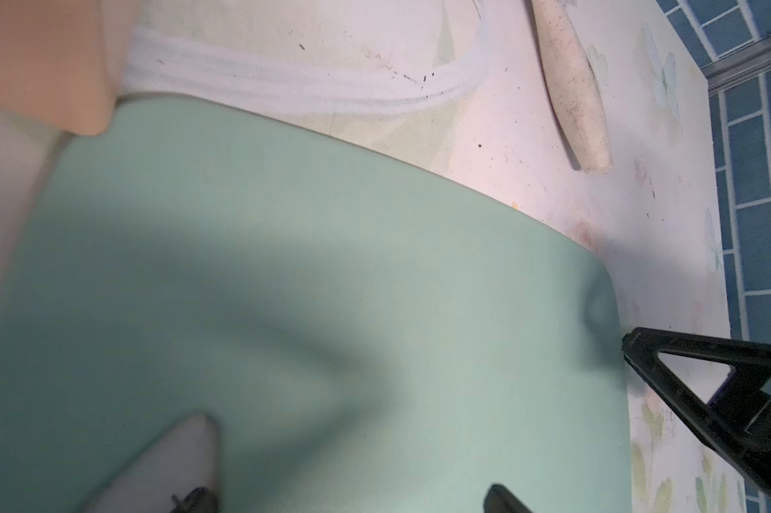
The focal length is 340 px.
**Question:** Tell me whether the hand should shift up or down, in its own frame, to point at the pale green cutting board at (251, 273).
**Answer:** up

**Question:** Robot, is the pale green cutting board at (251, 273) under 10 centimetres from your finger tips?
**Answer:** yep

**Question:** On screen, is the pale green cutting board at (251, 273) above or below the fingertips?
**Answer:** above

